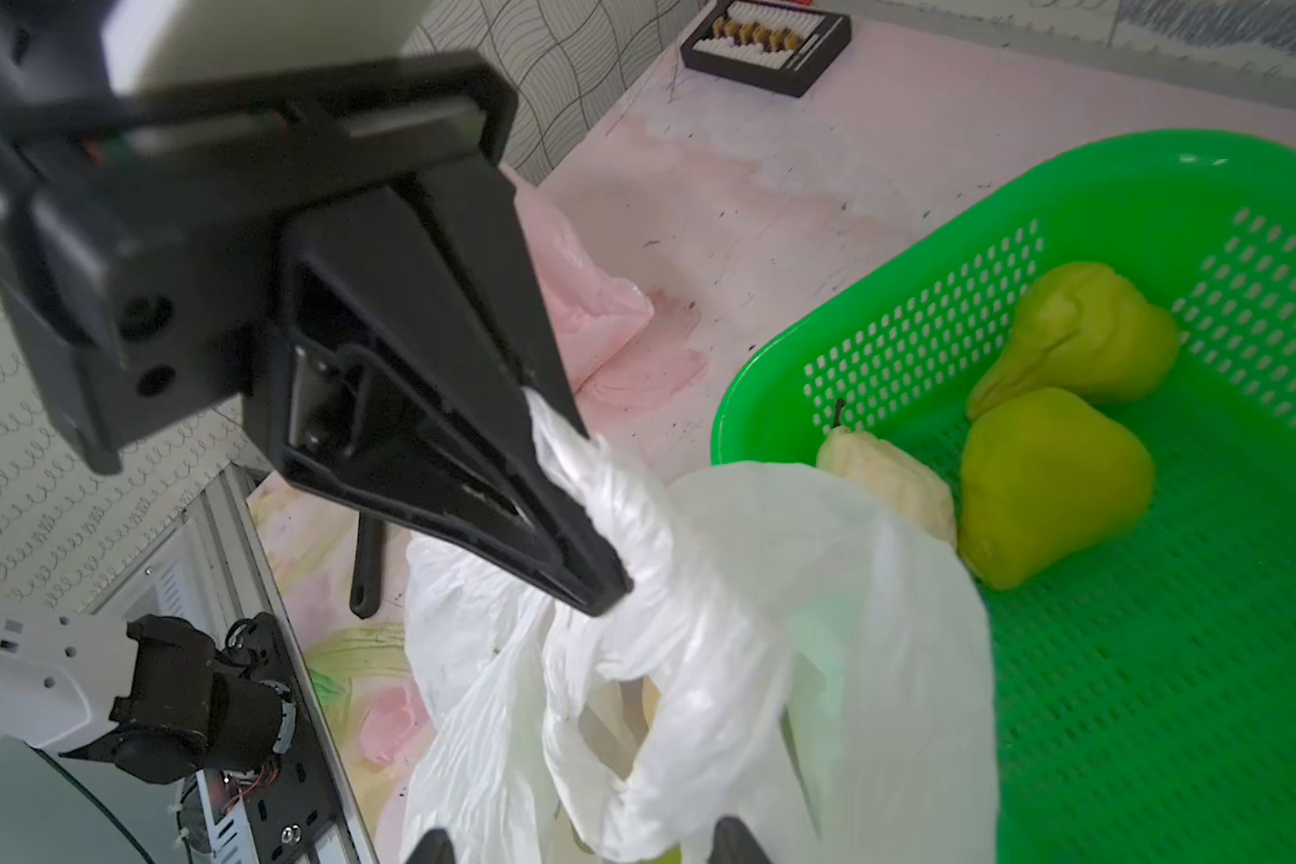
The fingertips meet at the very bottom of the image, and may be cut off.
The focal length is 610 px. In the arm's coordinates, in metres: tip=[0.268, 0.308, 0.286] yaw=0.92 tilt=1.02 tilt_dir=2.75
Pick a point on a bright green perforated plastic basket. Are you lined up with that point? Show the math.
Bright green perforated plastic basket: pixel (1229, 660)
Going straight down, the gripper lands at: (626, 861)
Gap right in the picture ≈ 0.205 m
Gap up in the picture ≈ 0.078 m
Picture right, in the arm's axes = (cos(yaw), sin(yaw)) = (cos(0.92), sin(0.92)) = (0.606, 0.796)
Picture up, in the arm's axes = (-sin(yaw), cos(yaw)) = (-0.796, 0.606)
Move = gap right × picture right + gap up × picture up = 0.205 × (0.606, 0.796) + 0.078 × (-0.796, 0.606) = (0.062, 0.210) m
Target = tip + move = (0.268, 0.308) + (0.062, 0.210) = (0.330, 0.518) m
Length of the move = √(0.062² + 0.210²) = 0.219 m
Lined up (within 0.02 m)? 0.219 ≥ 0.02, so no
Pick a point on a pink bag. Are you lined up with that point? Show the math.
Pink bag: pixel (598, 308)
Going straight down, the gripper lands at: (626, 861)
Gap right in the picture ≈ -0.063 m
Gap up in the picture ≈ 0.309 m
Picture right, in the arm's axes = (cos(yaw), sin(yaw)) = (cos(0.92), sin(0.92)) = (0.606, 0.796)
Picture up, in the arm's axes = (-sin(yaw), cos(yaw)) = (-0.796, 0.606)
Move = gap right × picture right + gap up × picture up = -0.063 × (0.606, 0.796) + 0.309 × (-0.796, 0.606) = (-0.284, 0.137) m
Target = tip + move = (0.268, 0.308) + (-0.284, 0.137) = (-0.016, 0.445) m
Length of the move = √((-0.284)² + 0.137²) = 0.315 m
Lined up (within 0.02 m)? 0.315 ≥ 0.02, so no
